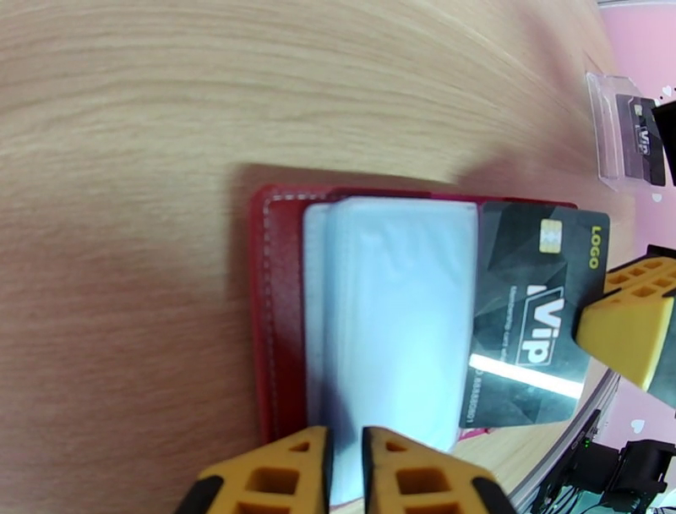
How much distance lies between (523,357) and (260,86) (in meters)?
0.12

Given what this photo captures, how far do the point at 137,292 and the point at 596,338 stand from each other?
14.2 cm

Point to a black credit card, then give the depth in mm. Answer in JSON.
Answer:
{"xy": [529, 322], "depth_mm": 113}

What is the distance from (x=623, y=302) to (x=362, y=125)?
10.9 cm

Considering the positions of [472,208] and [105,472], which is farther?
[472,208]

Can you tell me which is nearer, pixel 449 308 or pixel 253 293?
pixel 253 293

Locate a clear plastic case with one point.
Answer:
(625, 127)

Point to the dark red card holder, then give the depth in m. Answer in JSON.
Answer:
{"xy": [275, 314], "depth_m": 0.080}

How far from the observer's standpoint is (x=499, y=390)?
0.390ft

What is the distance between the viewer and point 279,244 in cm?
7.9

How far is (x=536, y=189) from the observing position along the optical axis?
161mm

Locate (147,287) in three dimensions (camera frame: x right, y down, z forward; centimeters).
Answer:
(-4.2, 0.5, 6.8)

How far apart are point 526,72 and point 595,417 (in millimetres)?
435

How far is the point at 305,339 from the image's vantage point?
0.274 ft

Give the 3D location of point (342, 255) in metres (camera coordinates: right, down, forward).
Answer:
(0.000, -0.002, 0.083)

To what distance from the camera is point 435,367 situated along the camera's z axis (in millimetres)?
107

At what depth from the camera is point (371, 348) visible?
0.300 feet

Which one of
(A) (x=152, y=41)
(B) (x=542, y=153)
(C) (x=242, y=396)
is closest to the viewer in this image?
(A) (x=152, y=41)

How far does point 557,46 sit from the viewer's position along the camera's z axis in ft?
0.61

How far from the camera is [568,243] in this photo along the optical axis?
10.6 cm
